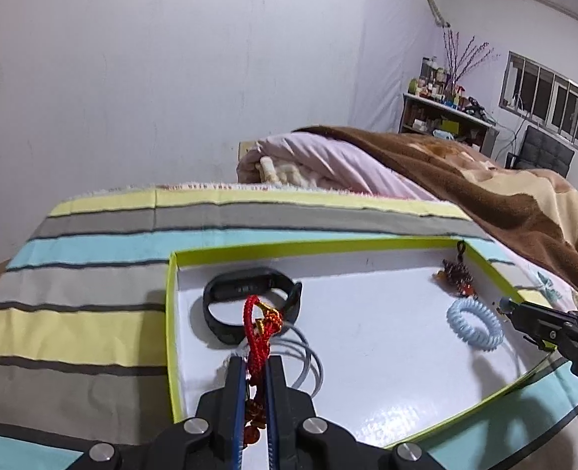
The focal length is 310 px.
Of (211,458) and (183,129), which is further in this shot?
(183,129)

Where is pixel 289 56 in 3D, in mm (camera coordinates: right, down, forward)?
(30, -876, 1319)

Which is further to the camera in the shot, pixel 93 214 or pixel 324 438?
pixel 93 214

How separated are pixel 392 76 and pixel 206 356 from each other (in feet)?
7.60

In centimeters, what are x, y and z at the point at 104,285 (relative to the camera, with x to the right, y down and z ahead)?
(-13.8, 3.4, 19.9)

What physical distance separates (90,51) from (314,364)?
1.14 m

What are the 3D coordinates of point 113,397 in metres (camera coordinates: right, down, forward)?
(-0.092, 0.084, 0.126)

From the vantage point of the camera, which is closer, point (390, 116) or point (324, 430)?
point (324, 430)

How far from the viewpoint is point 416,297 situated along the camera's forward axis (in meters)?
0.24

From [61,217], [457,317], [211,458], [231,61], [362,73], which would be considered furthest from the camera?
[362,73]

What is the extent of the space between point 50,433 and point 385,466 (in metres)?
0.16

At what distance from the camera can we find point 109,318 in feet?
0.57

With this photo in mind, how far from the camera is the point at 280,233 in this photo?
0.29 meters

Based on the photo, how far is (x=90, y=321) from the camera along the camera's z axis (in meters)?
0.17

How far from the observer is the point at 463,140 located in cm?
209.4

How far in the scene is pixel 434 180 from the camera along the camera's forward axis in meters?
0.63

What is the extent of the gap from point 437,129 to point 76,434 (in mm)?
2697

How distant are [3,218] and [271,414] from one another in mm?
1223

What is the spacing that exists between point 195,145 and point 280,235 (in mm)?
1076

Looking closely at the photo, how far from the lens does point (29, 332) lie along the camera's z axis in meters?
0.14

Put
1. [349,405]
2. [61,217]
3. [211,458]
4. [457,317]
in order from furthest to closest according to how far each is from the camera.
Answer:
[61,217], [457,317], [349,405], [211,458]

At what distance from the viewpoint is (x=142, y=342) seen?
163 mm

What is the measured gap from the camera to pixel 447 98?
2140mm
